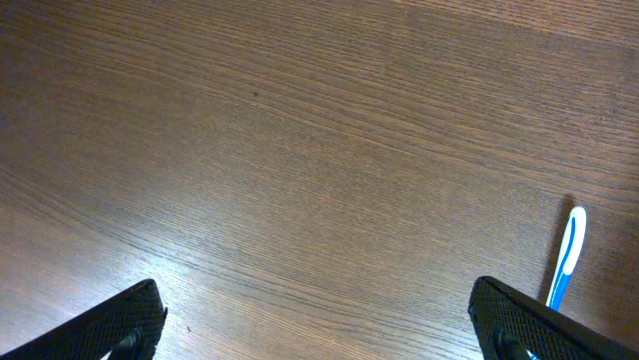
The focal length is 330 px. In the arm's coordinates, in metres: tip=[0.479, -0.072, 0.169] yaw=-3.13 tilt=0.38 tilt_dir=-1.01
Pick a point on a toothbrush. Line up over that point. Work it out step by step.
Toothbrush: at (575, 228)
Spot straight below the gripper: (363, 194)
Offset right in the picture ≈ 0.153 m
Offset up in the picture ≈ -0.017 m
Picture right, in the arm's axes = (cos(yaw), sin(yaw)) = (cos(-3.13), sin(-3.13)) = (-1.000, -0.012)
Picture up, in the arm's axes = (-sin(yaw), cos(yaw)) = (0.012, -1.000)
Move = offset right · picture right + offset up · picture up = 0.153 · (-1.000, -0.012) + (-0.017) · (0.012, -1.000) = (-0.153, 0.015) m
New position = tip + move = (0.479, -0.072) + (-0.153, 0.015) = (0.326, -0.057) m
Distance to move = √((-0.153)² + 0.015²) = 0.154 m
Lined up before moving (within 0.02 m)? 0.154 ≥ 0.02, so no
